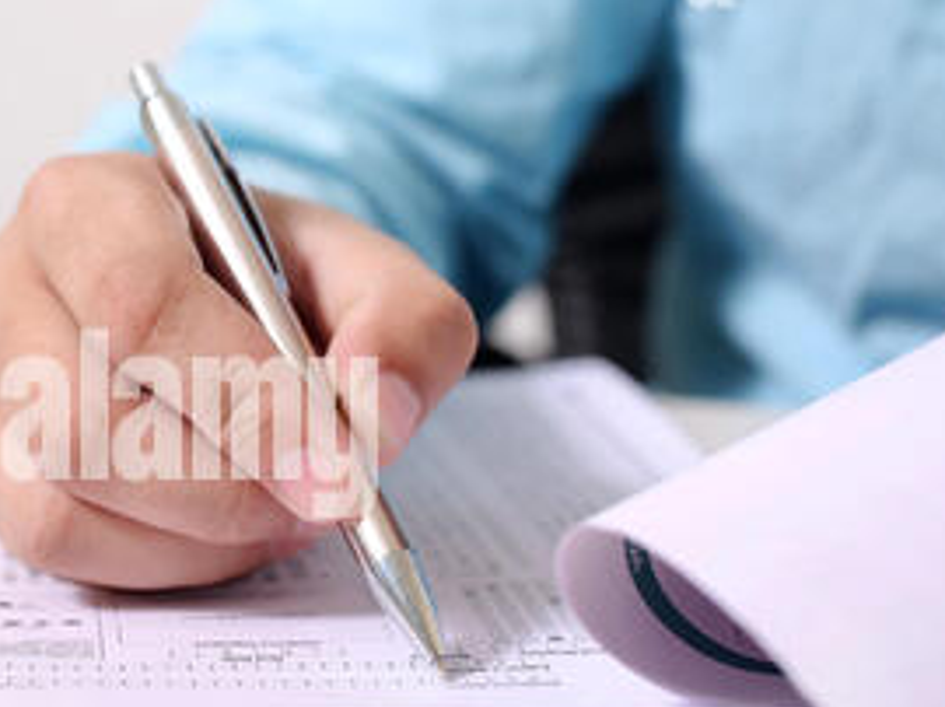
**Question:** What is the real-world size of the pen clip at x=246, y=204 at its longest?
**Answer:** 3.7 cm.

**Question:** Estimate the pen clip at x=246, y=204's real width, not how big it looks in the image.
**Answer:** 0.3 cm.

